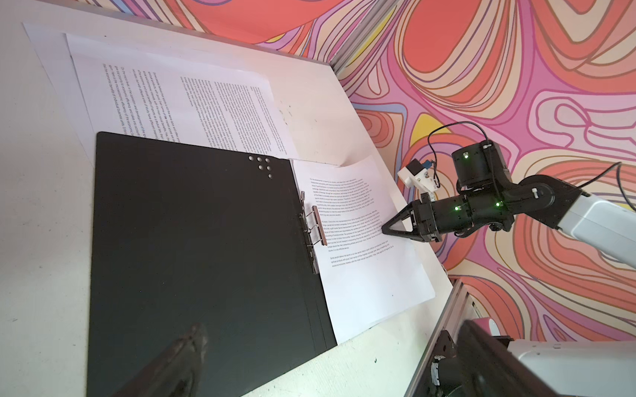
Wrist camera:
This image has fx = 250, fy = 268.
What's the camera-distance offset of point (435, 113) beyond point (100, 57)?
A. 30.6 cm
B. 10.8 cm
C. 18.2 cm
-> A
What's the camera-distance offset of point (91, 37) beyond point (199, 317)?
A. 6.4 cm
B. 11.7 cm
-> A
What's the camera-distance offset of point (224, 94) beyond point (41, 51)?
A. 20.7 cm
B. 10.5 cm
C. 7.5 cm
D. 14.7 cm
-> D
how far away is point (598, 369) from the camera in this shot
A. 103.4 cm
B. 57.0 cm
C. 31.4 cm
-> C
Point (91, 37) is how far from point (224, 94)?
A. 28.5 cm
B. 11.2 cm
C. 7.0 cm
D. 17.9 cm
-> D
